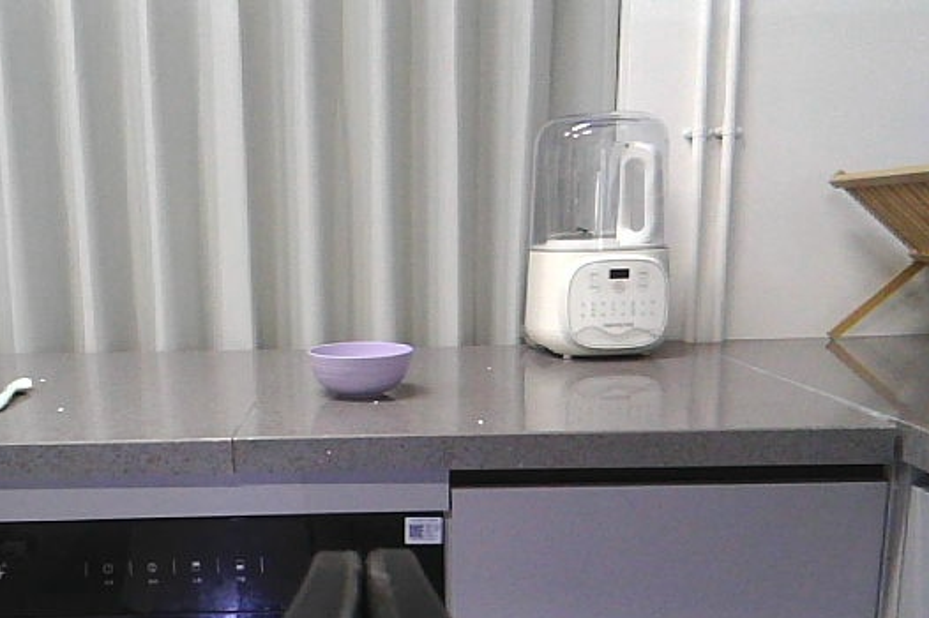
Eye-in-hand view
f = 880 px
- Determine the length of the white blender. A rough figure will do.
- 0.4 m end to end.
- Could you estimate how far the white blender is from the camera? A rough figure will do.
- Its depth is about 1.3 m.
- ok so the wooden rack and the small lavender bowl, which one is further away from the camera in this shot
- The farther one is the wooden rack.
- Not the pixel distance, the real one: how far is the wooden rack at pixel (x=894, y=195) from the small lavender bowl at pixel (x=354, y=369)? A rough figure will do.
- I'd say 0.9 m.
